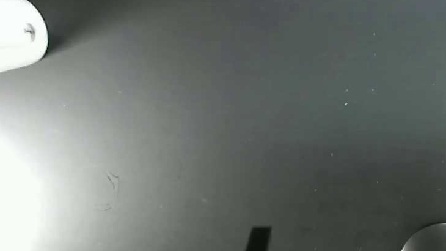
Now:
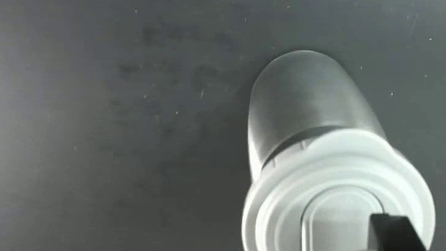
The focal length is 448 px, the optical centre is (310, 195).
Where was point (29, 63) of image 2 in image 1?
[234, 223]
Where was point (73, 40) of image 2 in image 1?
[267, 208]
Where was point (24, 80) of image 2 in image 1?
[230, 233]
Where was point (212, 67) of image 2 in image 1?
[371, 231]
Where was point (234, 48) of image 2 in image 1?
[390, 218]
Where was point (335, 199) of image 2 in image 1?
out of view
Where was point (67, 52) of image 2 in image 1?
[262, 216]
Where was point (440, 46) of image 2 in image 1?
out of view
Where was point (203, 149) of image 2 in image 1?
out of view
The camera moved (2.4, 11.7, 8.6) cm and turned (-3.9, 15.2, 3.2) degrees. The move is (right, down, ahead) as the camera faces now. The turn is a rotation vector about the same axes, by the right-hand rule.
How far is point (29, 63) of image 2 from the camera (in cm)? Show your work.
Same point in image 1: (234, 223)
Lens distortion: small
With the camera's turn undone = (234, 223) rotated by (3.9, -15.2, -3.2) degrees = (104, 201)
Disparity in y = 201 − 63 = 138 px
Pixels from centre = 201 − 195 = 6 px
Depth = (focal length × move down − pixels from centre × move ahead) ÷ disparity = (448 × 11.7 − 6 × 8.6) ÷ 138 = (5241.6 − 51.6) ÷ 138 = 5190 ÷ 138 = 37.6 cm
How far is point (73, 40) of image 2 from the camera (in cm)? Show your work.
Same point in image 1: (267, 208)
Lens distortion: small
With the camera's turn undone = (267, 208) rotated by (3.9, -15.2, -3.2) degrees = (141, 183)
Disparity in y = 183 − 40 = 143 px
Pixels from centre = 183 − 195 = -12 px
Depth = (focal length × move down − pixels from centre × move ahead) ÷ disparity = (448 × 11.7 − (-12) × 8.6) ÷ 143 = (5241.6 − (-103.2)) ÷ 143 = 5344.8 ÷ 143 = 37.4 cm
